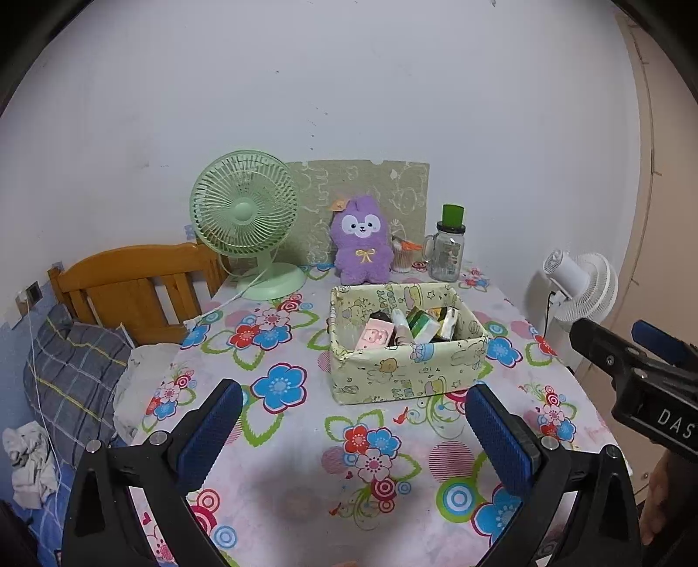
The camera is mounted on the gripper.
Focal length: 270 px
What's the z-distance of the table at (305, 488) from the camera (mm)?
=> ~237 millimetres.
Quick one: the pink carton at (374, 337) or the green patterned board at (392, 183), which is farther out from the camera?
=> The green patterned board.
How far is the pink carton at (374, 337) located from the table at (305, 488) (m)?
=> ~0.215 metres.
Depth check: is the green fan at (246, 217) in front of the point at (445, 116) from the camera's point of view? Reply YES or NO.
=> YES.
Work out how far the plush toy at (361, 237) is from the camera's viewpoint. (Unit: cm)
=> ~59.6 centimetres.
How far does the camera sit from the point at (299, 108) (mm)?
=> ~517 millimetres.
